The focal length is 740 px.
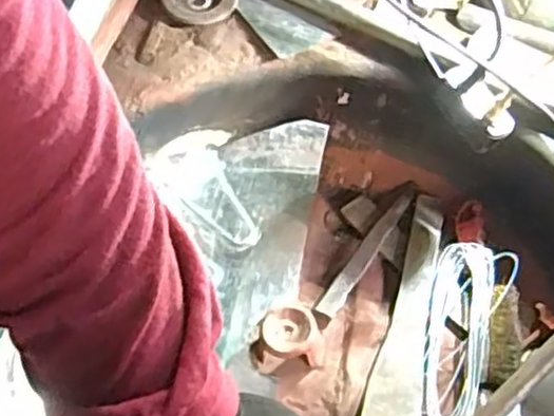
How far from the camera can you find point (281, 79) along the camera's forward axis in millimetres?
869

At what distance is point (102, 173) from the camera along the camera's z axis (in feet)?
0.955

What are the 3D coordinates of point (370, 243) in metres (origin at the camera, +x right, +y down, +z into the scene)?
(0.111, 0.042, 0.872)

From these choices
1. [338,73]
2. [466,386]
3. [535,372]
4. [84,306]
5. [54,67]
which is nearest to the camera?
[54,67]

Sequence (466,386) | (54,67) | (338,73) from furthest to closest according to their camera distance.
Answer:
(338,73)
(466,386)
(54,67)

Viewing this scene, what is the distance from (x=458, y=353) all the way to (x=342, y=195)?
0.251m

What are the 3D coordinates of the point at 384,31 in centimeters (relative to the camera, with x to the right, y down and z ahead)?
(12.6, -20.7, 85.9)

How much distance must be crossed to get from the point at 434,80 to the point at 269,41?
0.202 metres

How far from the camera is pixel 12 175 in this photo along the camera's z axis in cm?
26.7

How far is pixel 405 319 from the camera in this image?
809 millimetres

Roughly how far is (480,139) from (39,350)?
582 mm

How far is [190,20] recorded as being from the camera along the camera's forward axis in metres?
0.888

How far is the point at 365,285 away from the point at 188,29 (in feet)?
1.190

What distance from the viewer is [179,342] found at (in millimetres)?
329

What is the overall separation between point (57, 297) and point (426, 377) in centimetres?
55.2

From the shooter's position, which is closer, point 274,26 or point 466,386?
point 466,386

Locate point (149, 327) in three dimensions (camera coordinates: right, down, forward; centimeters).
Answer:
(-5.3, 5.0, 31.6)

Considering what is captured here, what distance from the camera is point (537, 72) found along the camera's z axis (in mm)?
849

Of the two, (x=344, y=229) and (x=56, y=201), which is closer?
(x=56, y=201)

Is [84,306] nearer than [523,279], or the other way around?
[84,306]

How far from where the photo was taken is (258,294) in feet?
2.692

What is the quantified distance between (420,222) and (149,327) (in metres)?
0.608

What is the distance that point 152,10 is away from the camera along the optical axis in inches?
35.11
